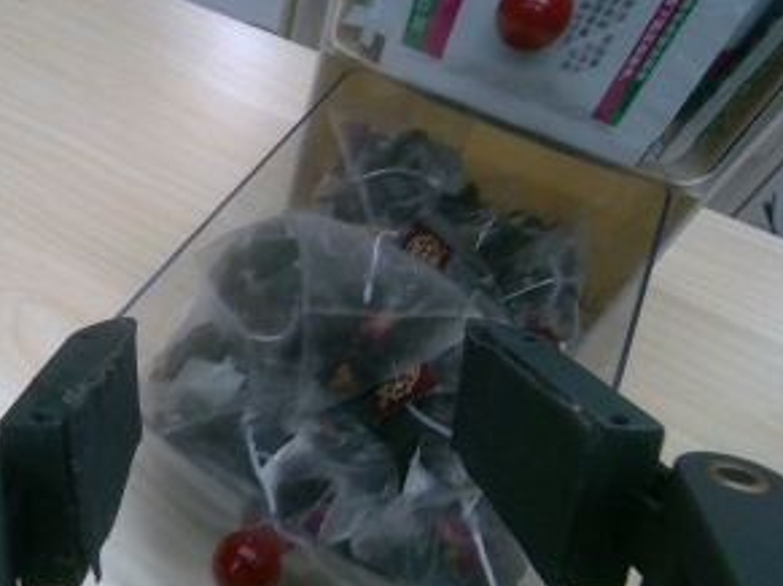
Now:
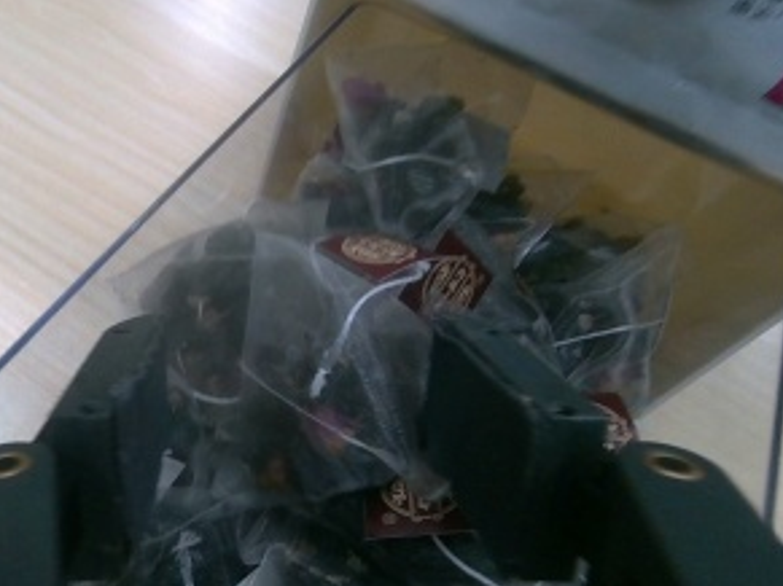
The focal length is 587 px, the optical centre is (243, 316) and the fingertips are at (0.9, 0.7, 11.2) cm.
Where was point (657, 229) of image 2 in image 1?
[573, 213]
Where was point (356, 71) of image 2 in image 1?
[349, 116]
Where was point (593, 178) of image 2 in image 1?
[523, 181]
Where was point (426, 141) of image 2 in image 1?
[399, 160]
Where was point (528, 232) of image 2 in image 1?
[481, 220]
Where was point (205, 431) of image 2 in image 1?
[257, 359]
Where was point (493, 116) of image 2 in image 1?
[447, 141]
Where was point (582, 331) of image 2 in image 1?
[524, 287]
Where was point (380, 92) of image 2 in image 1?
[366, 129]
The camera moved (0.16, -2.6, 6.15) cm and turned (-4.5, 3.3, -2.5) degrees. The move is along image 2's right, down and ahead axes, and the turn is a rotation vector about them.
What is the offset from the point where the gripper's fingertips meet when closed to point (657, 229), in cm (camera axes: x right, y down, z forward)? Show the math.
Same point in image 1: (573, 213)
Lens distortion: small
Without the rotation = (573, 213) rotated by (4.5, -3.3, 2.5) degrees = (540, 182)
Parallax in x = 540 − 657 = -117 px
Pixels from centre = 540 − 243 = 297 px
Depth = (focal length × move right − pixels from centre × move ahead) / parallax = (587 × 0.16 − 297 × 6.15) / (-117) = (93.92 − 1826.55) / (-117) = -1732.63 / (-117) = 14.8 cm
Right of the camera = (x − centre x) × depth / focal length = (657 − 243) × 14.8 / 587 = 10.4 cm
Down from the camera = (y − centre y) × depth / focal length = (229 − 316) × 14.8 / 587 = -2.2 cm
Offset = (right, down, depth) − fingertips = (10.4, -2.2, 14.8) − (0.9, 0.7, 11.2) = (9.5, -2.9, 3.6) cm
Would the fingertips close on that exact spot? no
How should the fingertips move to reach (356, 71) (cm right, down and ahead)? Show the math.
Same point in image 1: (349, 116)
Lens distortion: small
Without the rotation = (349, 116) rotated by (4.5, -3.3, 2.5) degrees = (327, 69)
Parallax in x = 327 − 356 = -29 px
Pixels from centre = 327 − 243 = 84 px
Depth = (focal length × move right − pixels from centre × move ahead) / parallax = (587 × 0.16 − 84 × 6.15) / (-29) = (93.92 − 516.6) / (-29) = -422.68 / (-29) = 14.6 cm
Right of the camera = (x − centre x) × depth / focal length = (356 − 243) × 14.6 / 587 = 2.8 cm
Down from the camera = (y − centre y) × depth / focal length = (71 − 316) × 14.6 / 587 = -6.1 cm
Offset = (right, down, depth) − fingertips = (2.8, -6.1, 14.6) − (0.9, 0.7, 11.2) = (1.9, -6.8, 3.4) cm
Would the fingertips close on that exact spot? no
